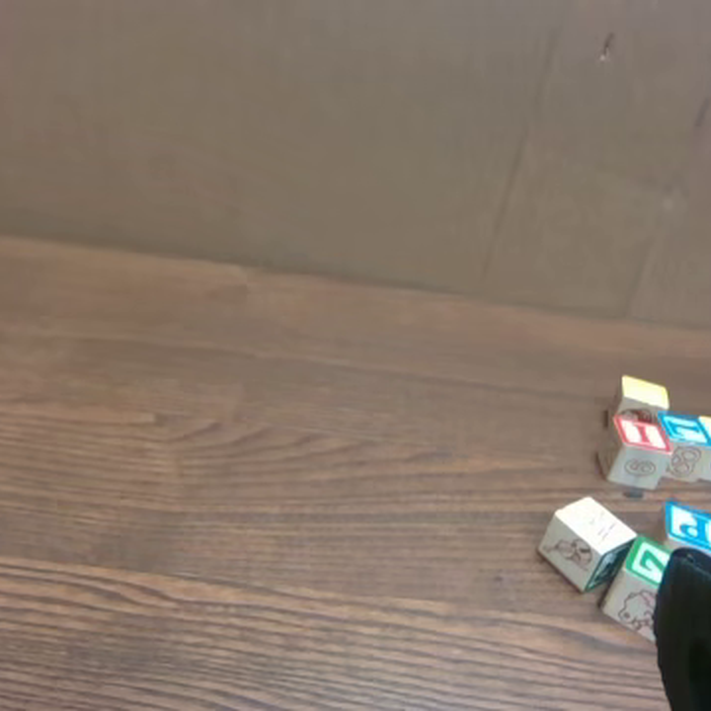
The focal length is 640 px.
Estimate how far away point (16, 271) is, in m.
0.539
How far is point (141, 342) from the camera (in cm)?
46.7
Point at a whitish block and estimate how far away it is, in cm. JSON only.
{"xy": [583, 546], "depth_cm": 31.1}
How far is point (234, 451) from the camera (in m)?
0.377
